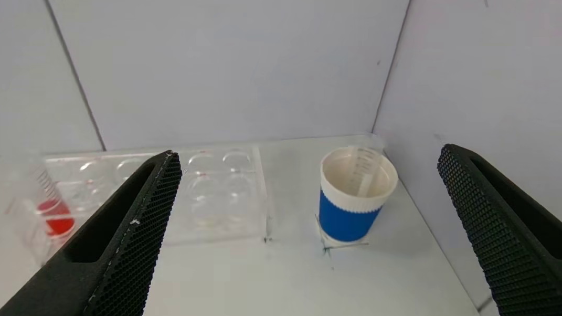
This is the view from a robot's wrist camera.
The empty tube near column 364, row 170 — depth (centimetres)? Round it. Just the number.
36
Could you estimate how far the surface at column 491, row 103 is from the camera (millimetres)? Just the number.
299
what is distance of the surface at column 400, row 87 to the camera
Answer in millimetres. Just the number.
451
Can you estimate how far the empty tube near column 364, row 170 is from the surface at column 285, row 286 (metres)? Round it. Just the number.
0.15
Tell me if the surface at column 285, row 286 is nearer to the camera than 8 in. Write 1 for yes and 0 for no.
0
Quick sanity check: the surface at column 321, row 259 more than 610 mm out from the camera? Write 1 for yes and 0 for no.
0
